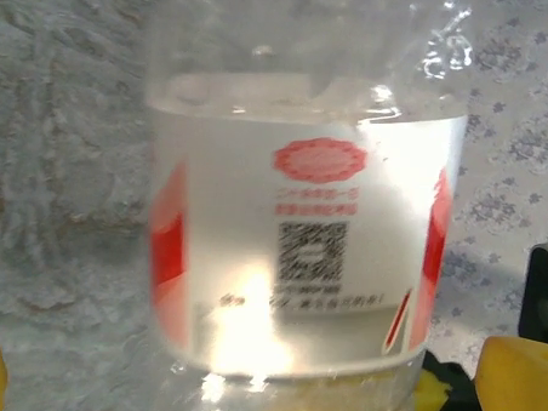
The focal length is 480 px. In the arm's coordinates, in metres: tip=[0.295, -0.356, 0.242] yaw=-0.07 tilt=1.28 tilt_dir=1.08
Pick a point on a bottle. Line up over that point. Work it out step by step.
Bottle: at (264, 363)
Going straight down, the gripper lands at: (238, 366)
Offset right in the image ≈ 0.005 m
Offset up in the image ≈ 0.001 m
Image right, in the arm's axes = (cos(yaw), sin(yaw)) = (cos(-0.07), sin(-0.07)) = (0.998, -0.070)
Image up, in the arm's axes = (-sin(yaw), cos(yaw)) = (0.070, 0.998)
Move = offset right * image right + offset up * image up = 0.005 * (0.998, -0.070) + 0.001 * (0.070, 0.998) = (0.005, 0.001) m
Goal = tip + move = (0.295, -0.356) + (0.005, 0.001) = (0.300, -0.355) m
Length of the move = sqrt(0.005^2 + 0.001^2) = 0.005 m
Already lined up (within 0.02 m)? 0.005 < 0.02, so yes
